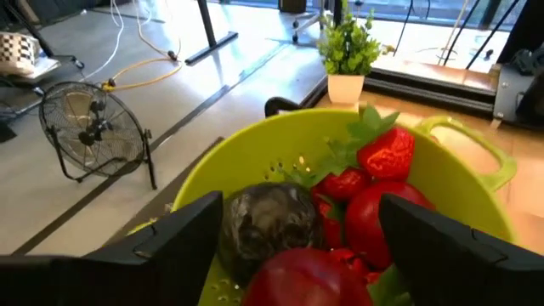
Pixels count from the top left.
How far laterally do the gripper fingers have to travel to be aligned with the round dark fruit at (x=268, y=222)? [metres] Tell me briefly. About 0.013 m left.
